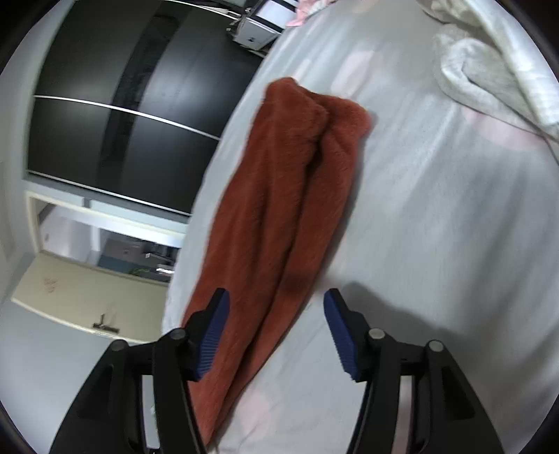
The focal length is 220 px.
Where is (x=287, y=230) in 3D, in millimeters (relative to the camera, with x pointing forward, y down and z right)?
(175, -5, 9)

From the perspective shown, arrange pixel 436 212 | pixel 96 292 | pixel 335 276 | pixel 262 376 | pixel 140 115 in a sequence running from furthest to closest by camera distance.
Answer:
pixel 96 292 → pixel 140 115 → pixel 262 376 → pixel 335 276 → pixel 436 212

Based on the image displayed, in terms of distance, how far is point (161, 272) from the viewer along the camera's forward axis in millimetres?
3846

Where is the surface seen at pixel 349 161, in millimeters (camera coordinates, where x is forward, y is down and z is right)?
(148, -56, 55)

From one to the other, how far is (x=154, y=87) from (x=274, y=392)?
5.541 feet

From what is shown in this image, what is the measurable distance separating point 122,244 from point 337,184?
190.68 inches

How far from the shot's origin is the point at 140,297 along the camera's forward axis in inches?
72.67

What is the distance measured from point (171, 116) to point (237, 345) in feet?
5.16

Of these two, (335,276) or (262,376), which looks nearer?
(335,276)

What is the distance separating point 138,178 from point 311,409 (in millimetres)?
1844

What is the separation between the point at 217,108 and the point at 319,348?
1.55 m

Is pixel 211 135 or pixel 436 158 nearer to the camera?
pixel 436 158

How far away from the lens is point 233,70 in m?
1.11

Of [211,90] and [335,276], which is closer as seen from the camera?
[335,276]

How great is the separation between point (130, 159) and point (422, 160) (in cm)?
182.1

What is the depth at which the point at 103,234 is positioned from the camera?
3419mm

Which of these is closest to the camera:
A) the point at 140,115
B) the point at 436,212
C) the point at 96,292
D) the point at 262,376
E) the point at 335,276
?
the point at 436,212

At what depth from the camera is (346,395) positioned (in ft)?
0.37

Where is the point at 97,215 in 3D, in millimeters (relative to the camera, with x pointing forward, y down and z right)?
(1386, -176, -1560)

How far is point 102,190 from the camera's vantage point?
138.8 centimetres

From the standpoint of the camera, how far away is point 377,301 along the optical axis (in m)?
0.12

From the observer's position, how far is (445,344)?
0.07 m

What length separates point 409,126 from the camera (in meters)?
0.12
